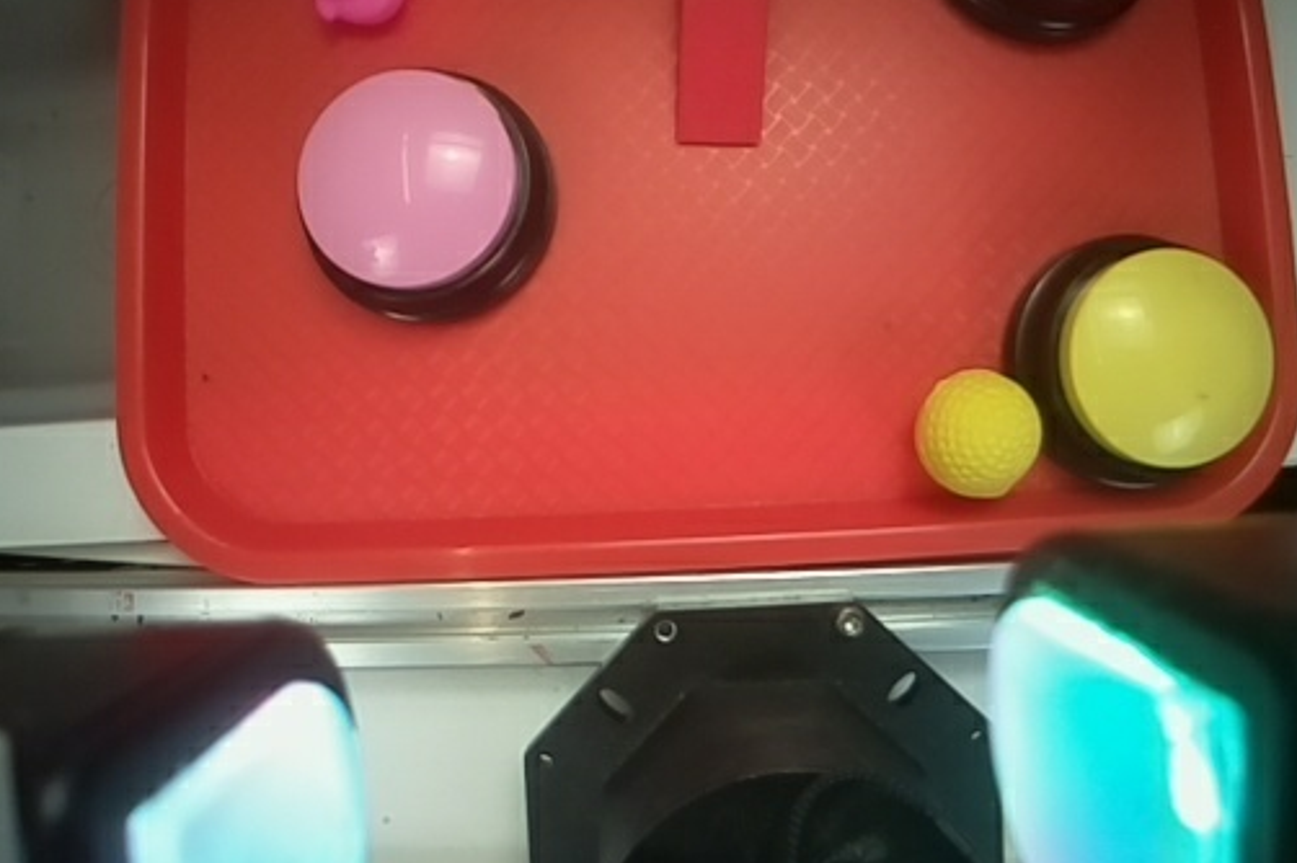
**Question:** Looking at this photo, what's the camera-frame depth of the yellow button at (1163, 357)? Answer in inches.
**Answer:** From where the picture was taken, the yellow button at (1163, 357) is about 10.1 in away.

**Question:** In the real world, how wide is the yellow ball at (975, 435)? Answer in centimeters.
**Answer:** Edge to edge, the yellow ball at (975, 435) spans 3.9 cm.

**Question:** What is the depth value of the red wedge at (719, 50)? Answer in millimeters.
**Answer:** The red wedge at (719, 50) has a depth from the camera of 293 mm.

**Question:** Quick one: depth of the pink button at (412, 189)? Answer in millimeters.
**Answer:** From where the picture was taken, the pink button at (412, 189) is about 259 mm away.

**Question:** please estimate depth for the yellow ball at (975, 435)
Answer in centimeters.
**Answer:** Along the camera's viewing axis, the yellow ball at (975, 435) is 26.5 cm out.

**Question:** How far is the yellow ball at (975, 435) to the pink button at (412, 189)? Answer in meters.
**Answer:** The estimated distance from the pink button at (412, 189) to the yellow ball at (975, 435) is 0.190 m.

